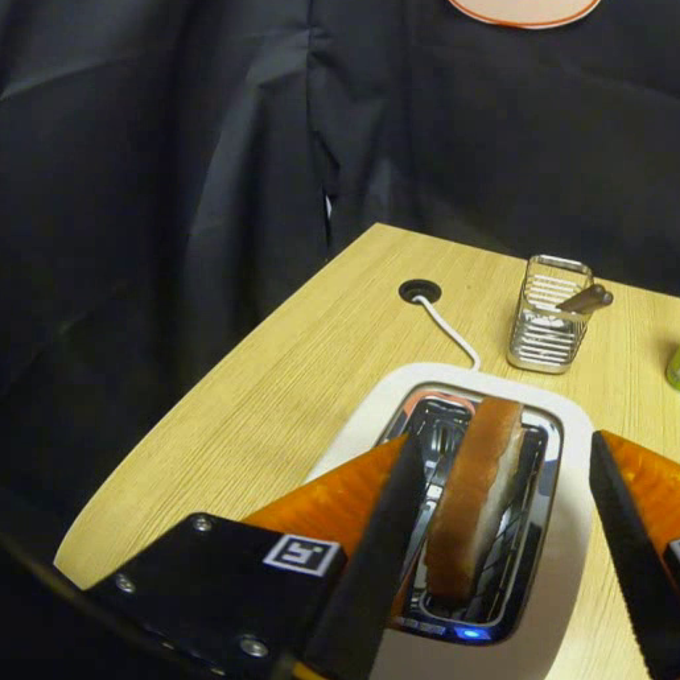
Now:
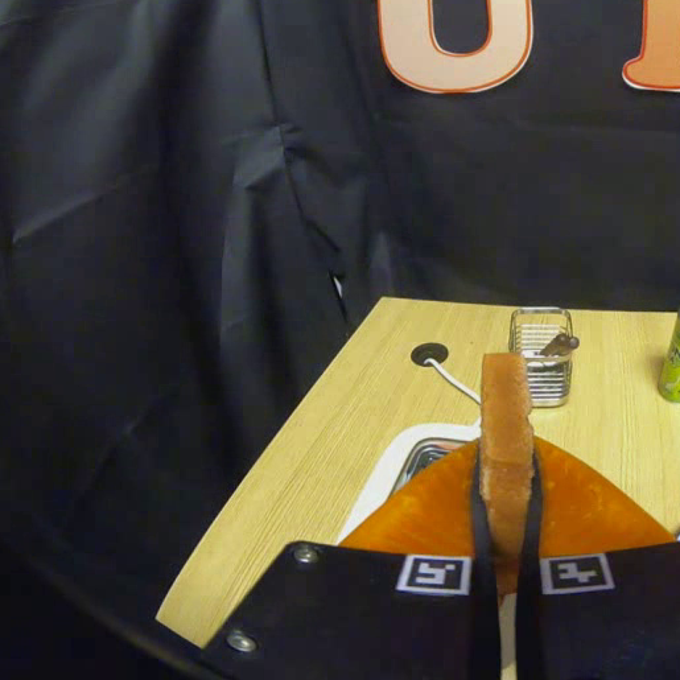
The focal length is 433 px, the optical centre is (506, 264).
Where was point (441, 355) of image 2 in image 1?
[433, 295]
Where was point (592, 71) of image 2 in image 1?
[659, 35]
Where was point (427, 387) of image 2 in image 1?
[412, 326]
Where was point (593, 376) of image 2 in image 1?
[599, 349]
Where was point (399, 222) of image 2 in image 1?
[411, 153]
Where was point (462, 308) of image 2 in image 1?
[463, 249]
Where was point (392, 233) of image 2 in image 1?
[398, 161]
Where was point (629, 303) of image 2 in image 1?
[642, 279]
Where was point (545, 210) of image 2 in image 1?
[574, 166]
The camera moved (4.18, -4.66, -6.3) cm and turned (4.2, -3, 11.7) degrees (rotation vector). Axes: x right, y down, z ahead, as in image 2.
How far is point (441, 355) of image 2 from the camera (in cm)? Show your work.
In image 1: (433, 295)
Lens distortion: too large to triangulate
Estimated depth ≈ 59.9 cm
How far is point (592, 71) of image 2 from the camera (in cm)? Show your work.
In image 1: (659, 35)
Lens distortion: too large to triangulate
Estimated depth ≈ 60.1 cm
